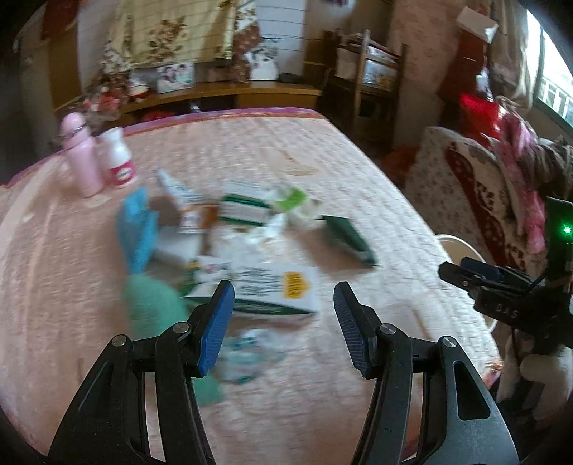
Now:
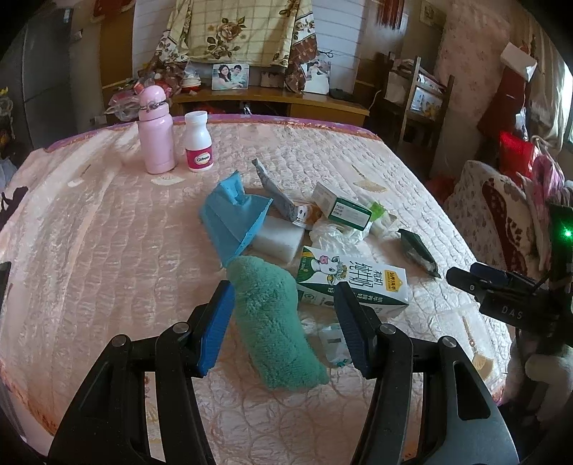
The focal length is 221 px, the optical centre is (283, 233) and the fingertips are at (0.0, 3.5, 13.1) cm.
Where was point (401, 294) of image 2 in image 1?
[306, 300]
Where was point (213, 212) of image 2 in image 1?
[123, 230]
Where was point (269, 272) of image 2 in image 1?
[149, 289]
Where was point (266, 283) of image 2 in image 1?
[146, 301]
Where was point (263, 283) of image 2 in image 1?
[144, 301]
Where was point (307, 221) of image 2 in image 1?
[205, 225]
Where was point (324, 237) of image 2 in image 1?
[217, 241]
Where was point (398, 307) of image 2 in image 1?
[305, 316]
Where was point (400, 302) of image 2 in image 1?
[302, 311]
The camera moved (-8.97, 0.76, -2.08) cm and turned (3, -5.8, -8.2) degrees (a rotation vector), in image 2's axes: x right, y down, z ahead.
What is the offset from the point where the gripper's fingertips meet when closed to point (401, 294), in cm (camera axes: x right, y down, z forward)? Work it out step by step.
In image 1: (306, 300)
Lens distortion: too large to triangulate
Depth by eye ≈ 19.2 cm
Right of the camera ≈ 11.7 cm
Down from the camera ≈ 6.1 cm
Offset = (right, down, depth) − fingertips = (11.7, 6.1, 19.2) − (0.0, 3.5, 13.1) = (11.7, 2.6, 6.1) cm
Would closing now pinch that exact spot? no
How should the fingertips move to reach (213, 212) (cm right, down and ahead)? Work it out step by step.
In image 1: (123, 230)
Lens distortion: too large to triangulate
Depth by eye ≈ 25.9 cm
Right of the camera ≈ -8.5 cm
Down from the camera ≈ -2.6 cm
Offset = (right, down, depth) − fingertips = (-8.5, -2.6, 25.9) − (0.0, 3.5, 13.1) = (-8.5, -6.1, 12.8) cm
Would closing now pinch that exact spot? no
